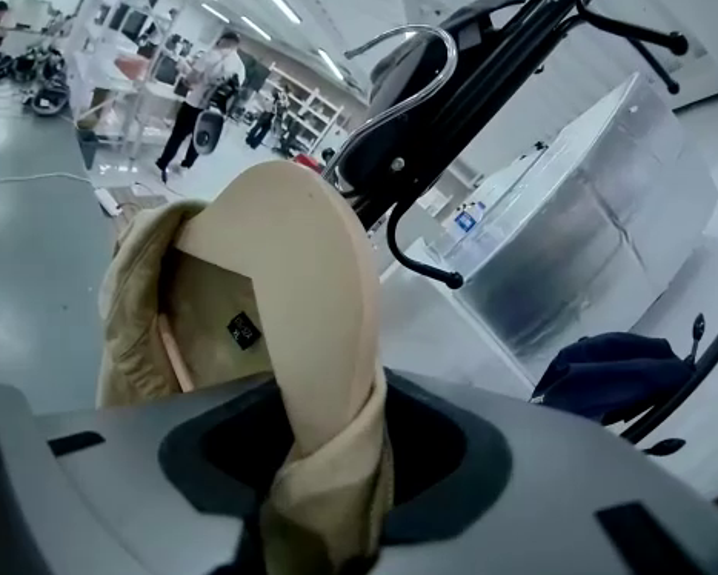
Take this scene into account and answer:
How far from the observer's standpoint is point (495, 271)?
41.8 cm

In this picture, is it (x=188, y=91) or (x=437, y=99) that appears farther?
(x=188, y=91)

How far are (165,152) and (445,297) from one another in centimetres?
301.5

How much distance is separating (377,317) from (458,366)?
1.391 feet

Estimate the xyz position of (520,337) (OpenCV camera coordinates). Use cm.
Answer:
(33.3, 11.0, 43.7)

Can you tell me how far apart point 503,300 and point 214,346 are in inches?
18.88

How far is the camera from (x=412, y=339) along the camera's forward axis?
44.5cm

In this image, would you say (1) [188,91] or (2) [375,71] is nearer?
(2) [375,71]

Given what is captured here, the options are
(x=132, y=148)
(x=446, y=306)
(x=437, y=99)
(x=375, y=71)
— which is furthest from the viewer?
(x=132, y=148)

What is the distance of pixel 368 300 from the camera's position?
0.081 m

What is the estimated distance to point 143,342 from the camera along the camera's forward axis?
11.9cm

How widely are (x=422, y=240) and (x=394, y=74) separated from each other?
2.036 ft

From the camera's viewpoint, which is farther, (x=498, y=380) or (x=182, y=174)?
(x=182, y=174)

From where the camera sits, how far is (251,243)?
95 mm

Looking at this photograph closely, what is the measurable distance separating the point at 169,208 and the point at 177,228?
13mm

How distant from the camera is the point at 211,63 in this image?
1.386 m

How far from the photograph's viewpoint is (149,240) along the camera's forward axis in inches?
4.15

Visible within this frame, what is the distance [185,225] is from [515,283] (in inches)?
19.86

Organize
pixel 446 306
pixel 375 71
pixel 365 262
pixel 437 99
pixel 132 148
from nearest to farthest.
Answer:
pixel 365 262 → pixel 437 99 → pixel 375 71 → pixel 446 306 → pixel 132 148

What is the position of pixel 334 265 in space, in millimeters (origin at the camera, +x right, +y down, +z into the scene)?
(-9, -8, 84)

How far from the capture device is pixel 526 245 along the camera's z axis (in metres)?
0.385

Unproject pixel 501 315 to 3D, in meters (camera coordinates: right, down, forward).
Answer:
(0.287, 0.063, 0.438)

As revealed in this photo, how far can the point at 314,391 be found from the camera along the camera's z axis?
3.34 inches
